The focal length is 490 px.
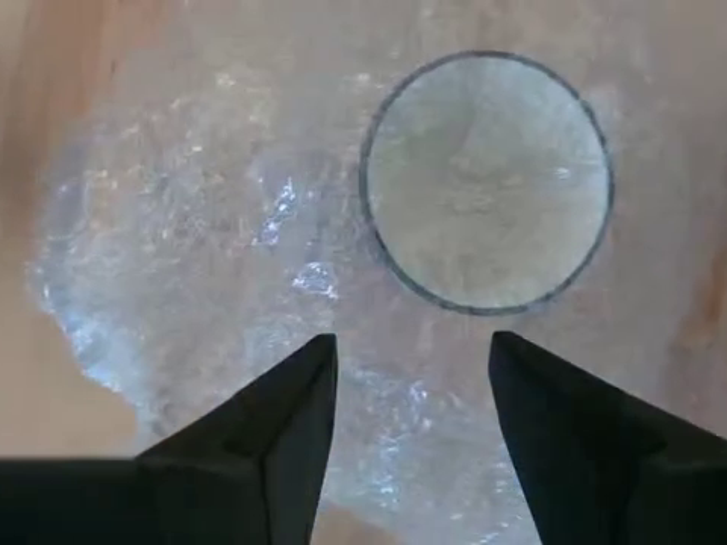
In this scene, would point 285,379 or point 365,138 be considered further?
point 365,138

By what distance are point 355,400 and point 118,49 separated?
8.16 inches

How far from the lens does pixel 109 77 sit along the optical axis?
236 millimetres

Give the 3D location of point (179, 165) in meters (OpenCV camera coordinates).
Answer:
(-0.089, -0.052, 0.241)

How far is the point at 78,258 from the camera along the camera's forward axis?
233 millimetres

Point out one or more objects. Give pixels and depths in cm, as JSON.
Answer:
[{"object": "mug", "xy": [486, 182], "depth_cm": 26.9}]

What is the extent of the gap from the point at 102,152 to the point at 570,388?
0.772 ft

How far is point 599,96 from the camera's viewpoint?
282 millimetres

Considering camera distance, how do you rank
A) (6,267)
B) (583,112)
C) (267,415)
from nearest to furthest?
1. (267,415)
2. (6,267)
3. (583,112)

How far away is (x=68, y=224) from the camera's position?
0.233m

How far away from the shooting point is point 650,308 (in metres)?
0.286

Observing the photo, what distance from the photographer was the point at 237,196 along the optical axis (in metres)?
0.246

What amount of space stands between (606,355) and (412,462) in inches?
5.04

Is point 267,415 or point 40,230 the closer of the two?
point 267,415

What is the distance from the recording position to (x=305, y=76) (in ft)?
0.827

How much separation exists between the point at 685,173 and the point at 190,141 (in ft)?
0.931

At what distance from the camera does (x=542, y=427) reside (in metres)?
0.080

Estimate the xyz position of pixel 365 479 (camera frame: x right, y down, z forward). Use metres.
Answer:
(0.001, 0.108, 0.256)
